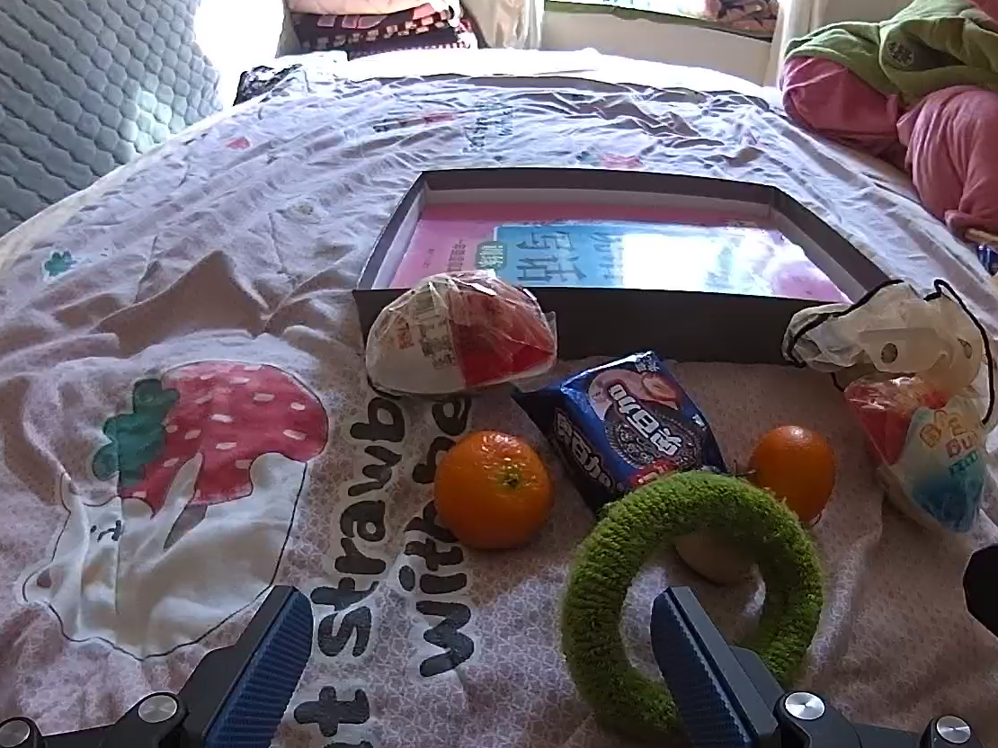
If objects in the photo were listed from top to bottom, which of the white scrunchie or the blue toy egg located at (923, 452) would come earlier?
the white scrunchie
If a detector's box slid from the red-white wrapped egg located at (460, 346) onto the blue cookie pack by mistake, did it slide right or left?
right
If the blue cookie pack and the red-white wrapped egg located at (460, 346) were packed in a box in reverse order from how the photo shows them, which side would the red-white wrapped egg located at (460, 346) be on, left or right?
right
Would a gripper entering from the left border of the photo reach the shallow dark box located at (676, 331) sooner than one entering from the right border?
no
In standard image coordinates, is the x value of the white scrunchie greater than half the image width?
yes
